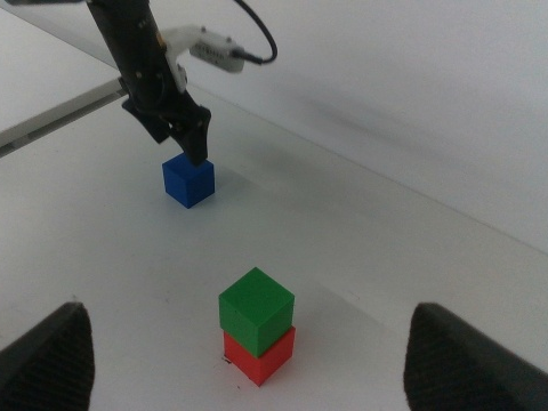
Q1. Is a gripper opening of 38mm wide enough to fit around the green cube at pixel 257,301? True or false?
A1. False

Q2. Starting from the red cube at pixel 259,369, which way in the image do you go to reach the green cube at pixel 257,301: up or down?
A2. Up

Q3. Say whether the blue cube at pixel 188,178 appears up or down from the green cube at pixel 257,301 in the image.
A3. Up

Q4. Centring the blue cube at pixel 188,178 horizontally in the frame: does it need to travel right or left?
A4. Right

